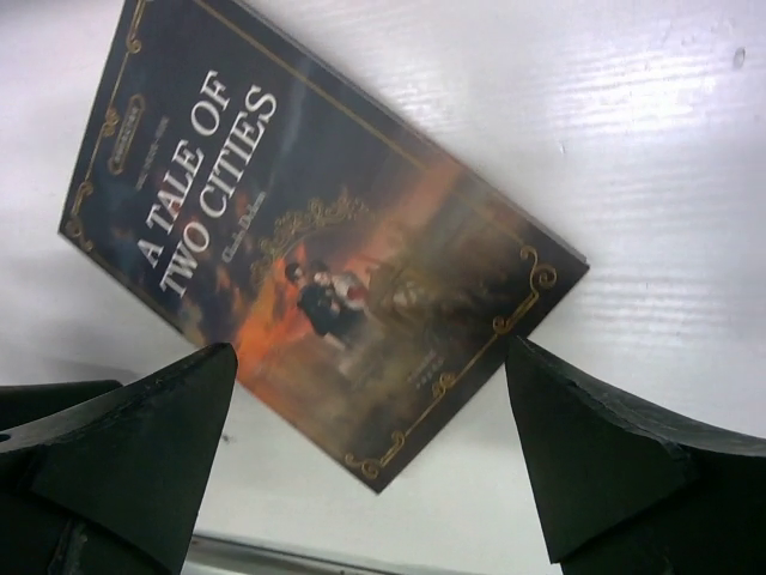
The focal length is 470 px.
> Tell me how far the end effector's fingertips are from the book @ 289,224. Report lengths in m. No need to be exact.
0.08 m.
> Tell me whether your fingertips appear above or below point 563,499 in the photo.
Above.
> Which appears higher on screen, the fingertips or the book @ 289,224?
The book @ 289,224.
